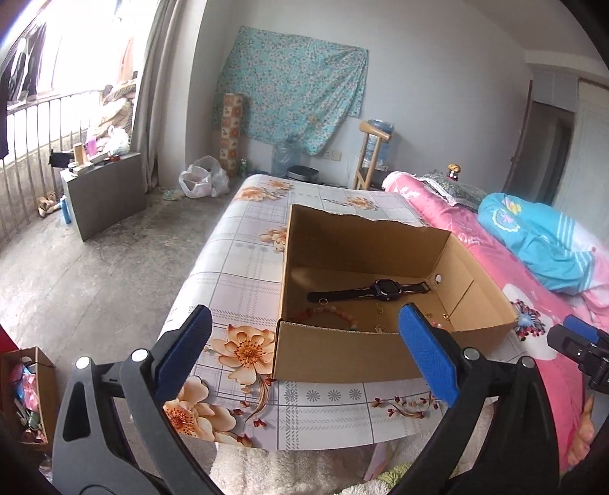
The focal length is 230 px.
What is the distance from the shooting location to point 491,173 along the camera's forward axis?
215.7 cm

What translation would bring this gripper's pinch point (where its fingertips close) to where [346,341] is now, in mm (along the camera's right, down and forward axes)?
(34, 48, 49)

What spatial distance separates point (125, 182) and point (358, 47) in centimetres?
223.1

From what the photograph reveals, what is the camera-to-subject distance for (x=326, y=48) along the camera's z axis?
5.217 feet

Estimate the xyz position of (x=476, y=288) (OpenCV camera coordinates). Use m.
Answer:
(0.266, 0.073, 0.289)

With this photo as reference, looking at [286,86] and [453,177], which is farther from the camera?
[286,86]

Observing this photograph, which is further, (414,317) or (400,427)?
(400,427)

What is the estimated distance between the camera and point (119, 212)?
1.172 m

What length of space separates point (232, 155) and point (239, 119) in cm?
33.8

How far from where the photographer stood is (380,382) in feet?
0.792

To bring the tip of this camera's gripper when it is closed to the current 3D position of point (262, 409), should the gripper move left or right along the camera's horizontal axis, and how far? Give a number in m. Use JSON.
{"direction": "left", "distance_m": 0.045}

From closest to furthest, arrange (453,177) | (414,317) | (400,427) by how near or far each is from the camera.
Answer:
(414,317)
(400,427)
(453,177)

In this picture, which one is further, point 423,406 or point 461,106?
point 461,106

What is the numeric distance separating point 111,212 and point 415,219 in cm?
165.1

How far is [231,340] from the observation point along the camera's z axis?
0.851 feet

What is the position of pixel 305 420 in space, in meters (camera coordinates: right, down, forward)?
(-0.001, 0.186, 0.192)

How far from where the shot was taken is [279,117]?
77.53 inches

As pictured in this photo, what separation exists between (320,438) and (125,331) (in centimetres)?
85.5

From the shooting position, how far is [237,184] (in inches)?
76.65

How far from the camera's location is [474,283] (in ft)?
0.976

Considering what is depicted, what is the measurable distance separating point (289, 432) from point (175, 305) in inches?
9.40

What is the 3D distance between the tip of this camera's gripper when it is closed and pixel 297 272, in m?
0.264

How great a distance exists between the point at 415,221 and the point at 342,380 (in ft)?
1.848

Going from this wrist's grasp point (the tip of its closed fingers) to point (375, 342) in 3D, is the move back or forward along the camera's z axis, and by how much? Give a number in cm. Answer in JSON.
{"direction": "forward", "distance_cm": 5.0}

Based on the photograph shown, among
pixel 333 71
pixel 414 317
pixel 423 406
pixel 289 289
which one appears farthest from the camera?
pixel 333 71

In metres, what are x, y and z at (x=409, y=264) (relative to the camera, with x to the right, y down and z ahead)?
(0.197, 0.042, 0.411)

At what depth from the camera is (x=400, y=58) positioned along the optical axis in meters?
1.599
